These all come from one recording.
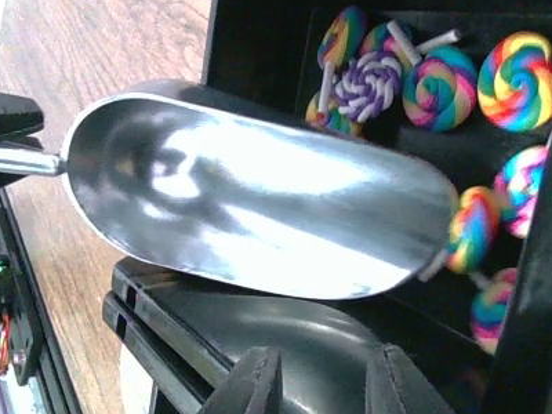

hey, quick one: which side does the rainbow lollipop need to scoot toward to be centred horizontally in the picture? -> left
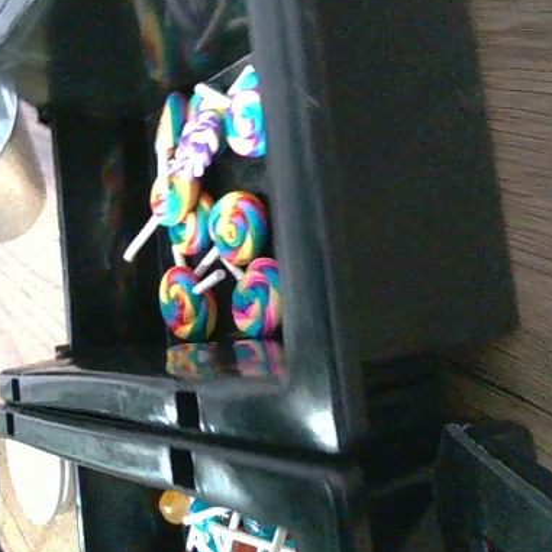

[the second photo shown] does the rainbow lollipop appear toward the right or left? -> left
